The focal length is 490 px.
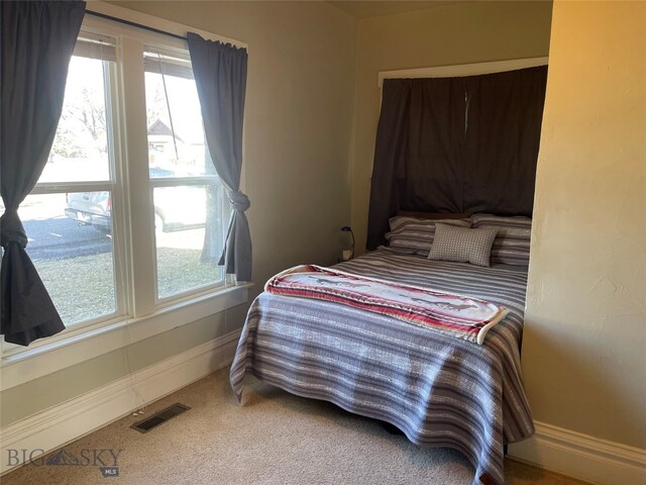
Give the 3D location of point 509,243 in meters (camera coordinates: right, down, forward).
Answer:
(1.28, 0.00, 3.35)

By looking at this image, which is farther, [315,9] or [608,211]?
[315,9]

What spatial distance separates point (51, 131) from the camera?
2.04m

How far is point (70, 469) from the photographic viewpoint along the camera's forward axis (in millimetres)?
2088

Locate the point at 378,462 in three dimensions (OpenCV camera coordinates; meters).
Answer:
(0.24, 0.97, 2.16)

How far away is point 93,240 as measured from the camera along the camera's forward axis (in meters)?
2.42

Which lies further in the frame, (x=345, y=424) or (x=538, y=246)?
(x=345, y=424)

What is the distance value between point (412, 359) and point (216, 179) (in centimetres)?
164

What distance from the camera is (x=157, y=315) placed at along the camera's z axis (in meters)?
2.69

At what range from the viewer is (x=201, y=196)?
117 inches

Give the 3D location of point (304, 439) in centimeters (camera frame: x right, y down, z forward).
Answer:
(-9, 94, 233)

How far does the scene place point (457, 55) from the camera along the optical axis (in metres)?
3.82

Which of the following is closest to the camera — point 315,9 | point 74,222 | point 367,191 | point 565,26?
point 565,26

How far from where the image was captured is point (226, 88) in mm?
2861

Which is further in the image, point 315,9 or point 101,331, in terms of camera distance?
point 315,9

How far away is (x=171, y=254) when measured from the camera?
2.83m

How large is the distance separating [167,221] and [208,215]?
0.32 metres

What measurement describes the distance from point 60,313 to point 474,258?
2490 mm

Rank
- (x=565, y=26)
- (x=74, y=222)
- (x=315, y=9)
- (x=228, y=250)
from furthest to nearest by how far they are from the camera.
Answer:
(x=315, y=9) > (x=228, y=250) > (x=74, y=222) > (x=565, y=26)

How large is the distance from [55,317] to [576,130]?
228 centimetres

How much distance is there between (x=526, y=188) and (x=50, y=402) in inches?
129

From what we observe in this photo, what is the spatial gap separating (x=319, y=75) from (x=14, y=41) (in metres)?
2.29

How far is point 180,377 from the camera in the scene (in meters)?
2.86
